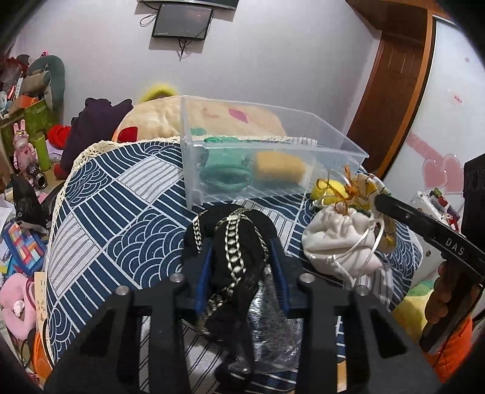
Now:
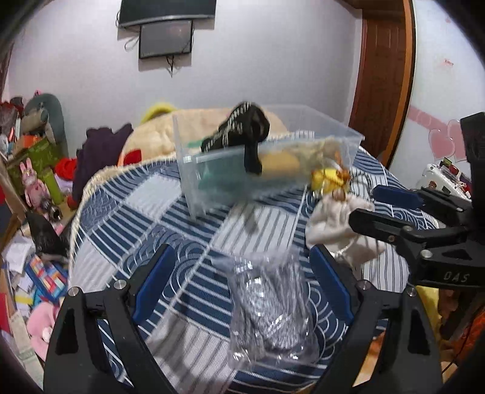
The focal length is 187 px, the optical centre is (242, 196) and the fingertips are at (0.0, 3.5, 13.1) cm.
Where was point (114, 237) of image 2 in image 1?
[101, 216]
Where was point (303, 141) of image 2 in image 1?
[308, 148]
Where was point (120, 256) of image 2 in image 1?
[106, 237]
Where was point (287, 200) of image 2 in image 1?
[286, 204]
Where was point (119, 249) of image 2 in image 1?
[106, 230]
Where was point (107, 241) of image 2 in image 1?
[93, 219]
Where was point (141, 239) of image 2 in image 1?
[131, 222]
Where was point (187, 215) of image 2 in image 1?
[183, 203]
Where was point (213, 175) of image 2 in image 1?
[216, 166]
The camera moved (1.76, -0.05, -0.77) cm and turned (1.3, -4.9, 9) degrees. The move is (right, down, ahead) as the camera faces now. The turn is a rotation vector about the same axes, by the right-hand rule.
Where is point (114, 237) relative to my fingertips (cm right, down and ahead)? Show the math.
Same point in image 1: (101, 216)
Lens distortion: too large to triangulate
Depth by eye: about 17.9 cm
Right of the camera: about -15.2 cm
Down from the camera: about 4.8 cm
From the fingertips = (right, down, depth) - fingertips = (-15.2, 4.8, 17.9) - (0.0, 3.5, 13.1) = (-15.2, 1.3, 4.8) cm
Between the fingers? no
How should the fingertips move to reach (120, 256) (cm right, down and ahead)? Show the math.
Same point in image 1: (106, 237)
Lens distortion: large, but it has little effect on this depth
Without the rotation = (106, 237) rotated by (-1.3, 4.9, -9) degrees = (136, 258)
Disparity in x = 136 - 120 = 16 px
Pixels from centre = 136 - 242 = -106 px
Depth = (focal length * move right - pixels from centre * move ahead) / disparity = (187 * 1.76 - (-106) * (-0.77)) / 16 = (329.12 - 81.62) / 16 = 247.5 / 16 = 15.5 cm
Right of the camera: about -12.7 cm
Down from the camera: about 6.1 cm
From the fingertips = (right, down, depth) - fingertips = (-12.7, 6.1, 15.5) - (0.0, 3.5, 13.1) = (-12.7, 2.6, 2.4) cm
Between the fingers? no
